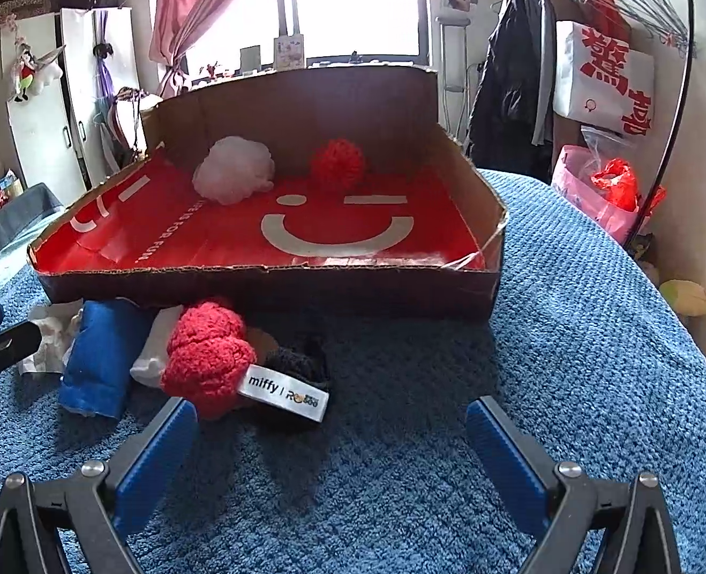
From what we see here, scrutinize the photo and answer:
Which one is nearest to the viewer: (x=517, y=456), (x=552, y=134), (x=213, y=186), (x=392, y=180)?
(x=517, y=456)

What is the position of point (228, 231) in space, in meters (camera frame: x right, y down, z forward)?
(-0.112, -0.051, 0.280)

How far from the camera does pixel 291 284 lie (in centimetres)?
16.8

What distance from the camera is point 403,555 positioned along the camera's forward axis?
8.9 centimetres

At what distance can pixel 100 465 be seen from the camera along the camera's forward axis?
56 mm

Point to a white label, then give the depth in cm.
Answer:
[286,393], 11.9 cm

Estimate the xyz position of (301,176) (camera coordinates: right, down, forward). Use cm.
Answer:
(-6.2, -13.9, 39.3)

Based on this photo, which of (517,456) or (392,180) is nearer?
(517,456)

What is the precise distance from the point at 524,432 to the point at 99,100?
218.3cm

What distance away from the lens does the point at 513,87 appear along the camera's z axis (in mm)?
862

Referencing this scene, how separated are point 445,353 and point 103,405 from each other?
185 millimetres

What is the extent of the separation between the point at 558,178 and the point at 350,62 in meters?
1.41

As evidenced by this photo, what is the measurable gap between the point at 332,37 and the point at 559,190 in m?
1.59

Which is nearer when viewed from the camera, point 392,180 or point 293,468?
point 293,468

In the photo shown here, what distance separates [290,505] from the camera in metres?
0.11

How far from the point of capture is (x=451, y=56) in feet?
4.63

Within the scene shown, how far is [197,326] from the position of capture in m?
0.13

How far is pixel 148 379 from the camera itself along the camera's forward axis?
143mm
